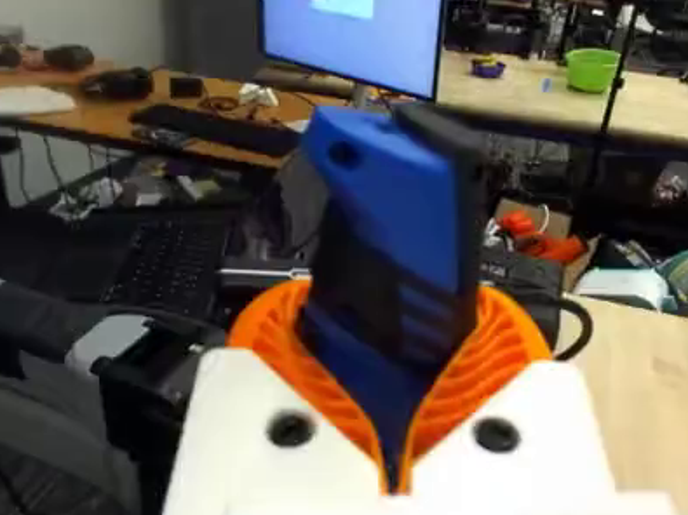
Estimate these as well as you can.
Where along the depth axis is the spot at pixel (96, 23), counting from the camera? About 300.6 cm.
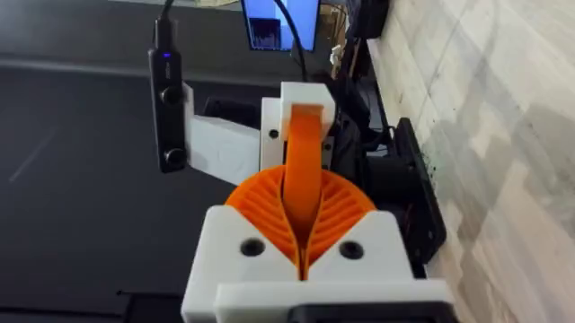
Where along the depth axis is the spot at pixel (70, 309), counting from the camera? About 201.6 cm.
